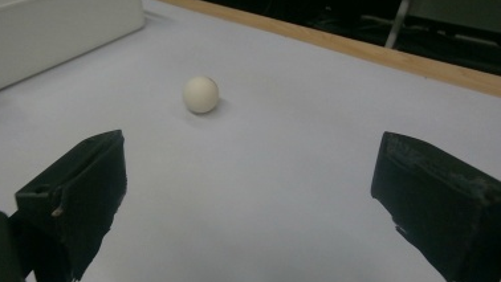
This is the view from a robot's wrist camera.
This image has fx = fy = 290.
[INFO] distance between the long white bin at (39,24) and the small white ball at (200,94): 9.4 inches
[INFO] viewer distance to the small white ball: 11.8 inches
[INFO] true width of the small white ball: 1.4 inches
[INFO] camera range to the long white bin: 14.3 inches
